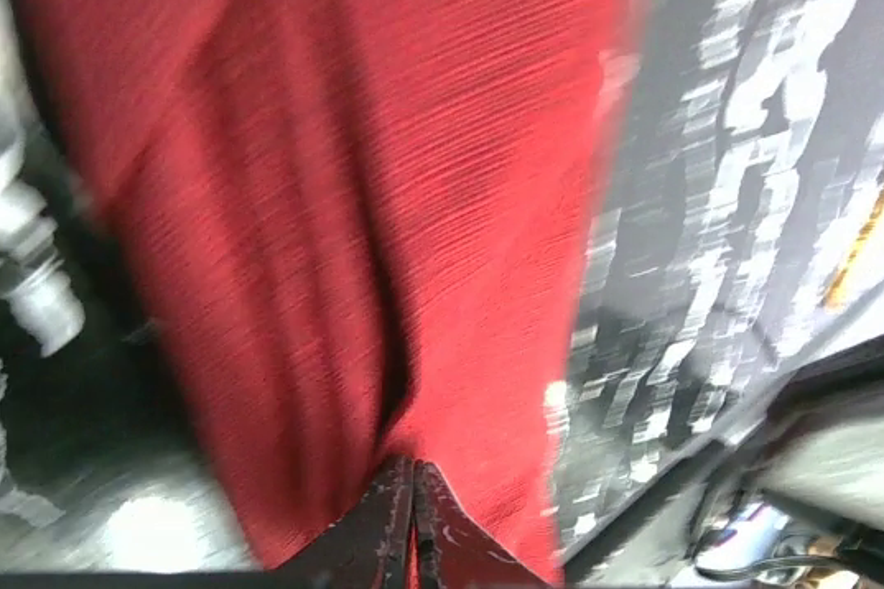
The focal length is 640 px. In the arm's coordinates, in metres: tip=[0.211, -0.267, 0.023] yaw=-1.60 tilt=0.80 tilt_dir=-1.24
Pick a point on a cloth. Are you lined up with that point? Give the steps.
Cloth: pixel (339, 180)
Where the gripper would land if lowered straight down: (383, 450)
Error right in the image ≈ -0.012 m
Error up in the image ≈ 0.070 m
Image right, in the arm's axes = (cos(yaw), sin(yaw)) = (cos(-1.60), sin(-1.60)) = (-0.029, -1.000)
Image up, in the arm's axes = (-sin(yaw), cos(yaw)) = (1.000, -0.029)
Move = error right * image right + error up * image up = -0.012 * (-0.029, -1.000) + 0.070 * (1.000, -0.029) = (0.070, 0.010) m
Target = tip + move = (0.211, -0.267) + (0.070, 0.010) = (0.281, -0.257) m
Distance to move = sqrt(0.070^2 + 0.010^2) = 0.071 m
Lined up (within 0.02 m)? 0.071 >= 0.02, so no
